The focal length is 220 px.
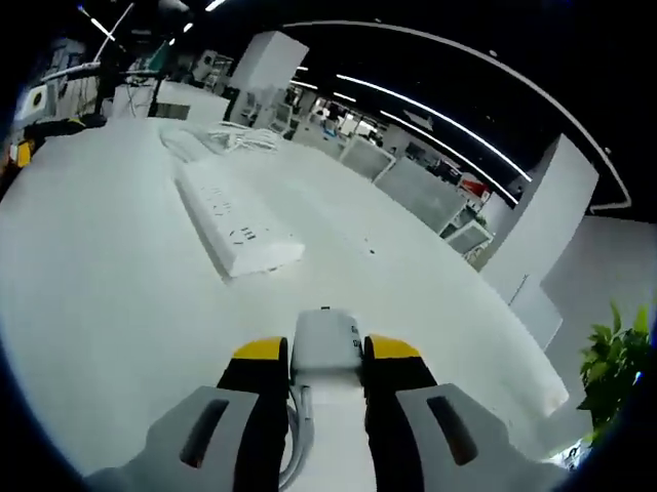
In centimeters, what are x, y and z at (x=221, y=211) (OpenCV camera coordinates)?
(-10.7, -3.4, 20.1)

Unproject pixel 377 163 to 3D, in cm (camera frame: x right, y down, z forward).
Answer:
(43.0, -69.1, 171.3)

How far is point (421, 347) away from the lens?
0.224 meters

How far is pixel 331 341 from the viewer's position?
0.105m

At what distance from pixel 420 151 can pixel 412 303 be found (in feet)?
15.991

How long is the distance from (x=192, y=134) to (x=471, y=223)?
1525 millimetres

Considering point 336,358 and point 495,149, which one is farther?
point 495,149

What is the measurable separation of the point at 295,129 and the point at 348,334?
3.388 metres

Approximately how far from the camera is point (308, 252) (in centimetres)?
27.2

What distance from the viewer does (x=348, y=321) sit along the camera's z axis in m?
0.121

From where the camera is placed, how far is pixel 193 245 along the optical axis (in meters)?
0.187

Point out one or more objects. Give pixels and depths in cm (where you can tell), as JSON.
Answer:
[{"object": "cable", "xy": [241, 136]}, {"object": "white charger", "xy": [325, 336], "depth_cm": 10.8}, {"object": "power strip", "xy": [231, 215], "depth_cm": 20.1}]

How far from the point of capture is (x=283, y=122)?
2986 millimetres

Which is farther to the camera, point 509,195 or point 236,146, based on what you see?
point 509,195

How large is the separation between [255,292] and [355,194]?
19.80 inches

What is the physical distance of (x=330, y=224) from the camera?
1.200ft

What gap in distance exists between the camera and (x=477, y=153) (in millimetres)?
3379

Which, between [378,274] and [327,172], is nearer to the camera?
[378,274]
